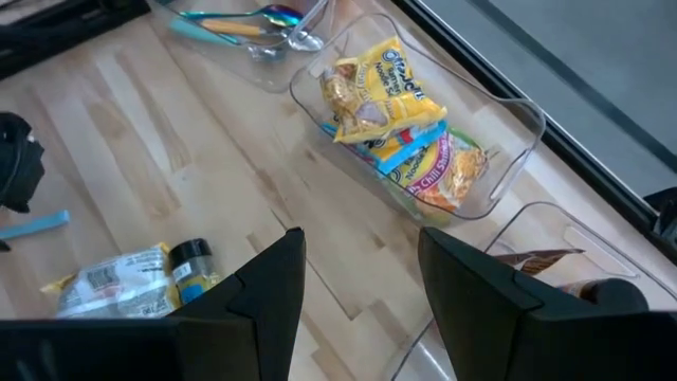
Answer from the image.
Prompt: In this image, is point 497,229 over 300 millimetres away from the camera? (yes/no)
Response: Yes

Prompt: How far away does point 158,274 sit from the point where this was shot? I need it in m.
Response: 0.365

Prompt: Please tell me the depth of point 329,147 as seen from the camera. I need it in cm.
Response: 46.7

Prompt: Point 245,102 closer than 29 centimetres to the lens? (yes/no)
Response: No

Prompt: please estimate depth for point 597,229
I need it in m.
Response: 0.434

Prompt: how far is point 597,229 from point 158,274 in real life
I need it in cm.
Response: 52.9

